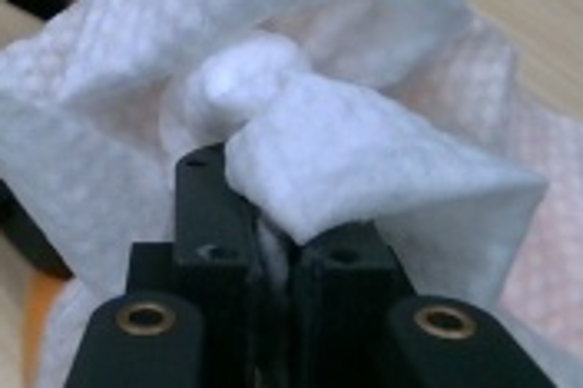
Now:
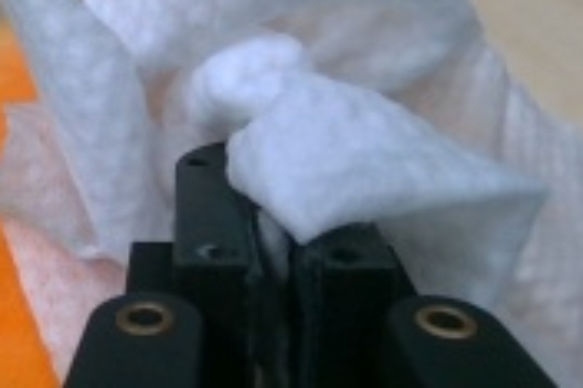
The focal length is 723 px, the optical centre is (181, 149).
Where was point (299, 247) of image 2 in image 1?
on the gripper
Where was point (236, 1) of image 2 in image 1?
moved
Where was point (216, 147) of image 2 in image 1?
moved
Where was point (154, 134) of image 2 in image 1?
moved
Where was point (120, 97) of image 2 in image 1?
moved
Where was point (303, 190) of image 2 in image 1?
moved
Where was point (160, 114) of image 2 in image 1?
moved
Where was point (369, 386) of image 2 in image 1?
on the gripper
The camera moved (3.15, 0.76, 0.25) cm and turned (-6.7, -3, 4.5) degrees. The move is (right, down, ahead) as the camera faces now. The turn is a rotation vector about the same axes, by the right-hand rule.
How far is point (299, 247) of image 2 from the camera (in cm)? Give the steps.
Match in image 1: it moves with the camera, so can't triangulate
Depth by eye ≈ 8.2 cm
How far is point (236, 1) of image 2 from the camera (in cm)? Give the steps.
Match in image 1: it moved, so can't triangulate
Depth by eye ≈ 10.8 cm
